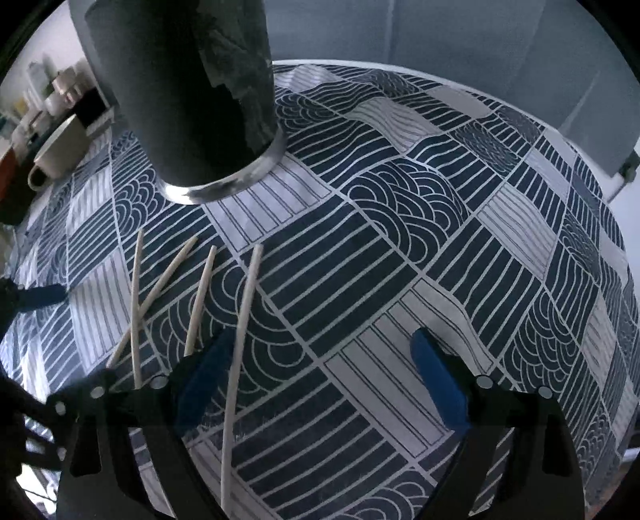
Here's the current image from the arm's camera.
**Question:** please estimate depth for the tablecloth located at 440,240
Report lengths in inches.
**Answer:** 5.6 in

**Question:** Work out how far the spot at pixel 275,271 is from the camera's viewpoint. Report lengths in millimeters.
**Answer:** 136 mm

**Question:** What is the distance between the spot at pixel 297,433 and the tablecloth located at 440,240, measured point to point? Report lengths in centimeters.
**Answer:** 13.8 cm

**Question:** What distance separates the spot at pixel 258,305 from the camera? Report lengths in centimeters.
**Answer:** 12.8 cm

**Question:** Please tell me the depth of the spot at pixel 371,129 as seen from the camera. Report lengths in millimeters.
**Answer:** 191 mm

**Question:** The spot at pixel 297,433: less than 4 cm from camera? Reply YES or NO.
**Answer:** NO

